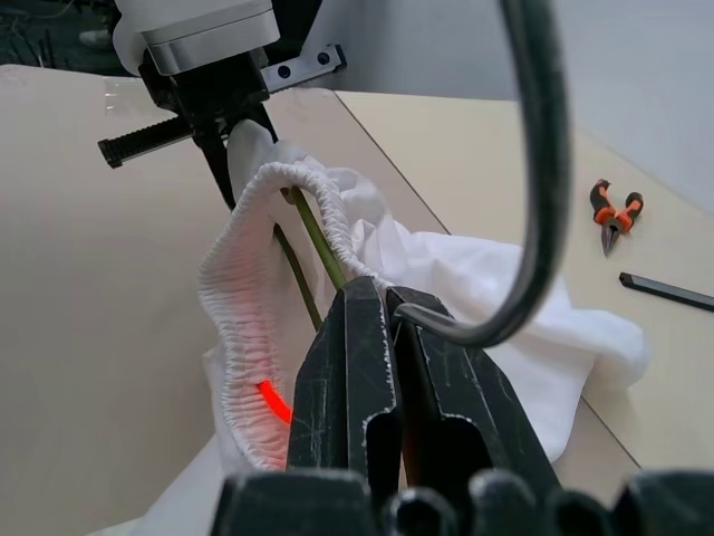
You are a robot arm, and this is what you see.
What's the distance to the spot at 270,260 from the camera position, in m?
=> 0.144 m or so.
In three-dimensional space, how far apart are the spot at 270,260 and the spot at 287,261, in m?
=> They're about 0.007 m apart.
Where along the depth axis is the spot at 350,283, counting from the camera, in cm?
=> It's roughly 8.7 cm from the lens.
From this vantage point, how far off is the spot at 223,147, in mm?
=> Around 207 mm.
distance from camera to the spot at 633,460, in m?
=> Looks like 0.259 m.
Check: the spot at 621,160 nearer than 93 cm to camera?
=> yes
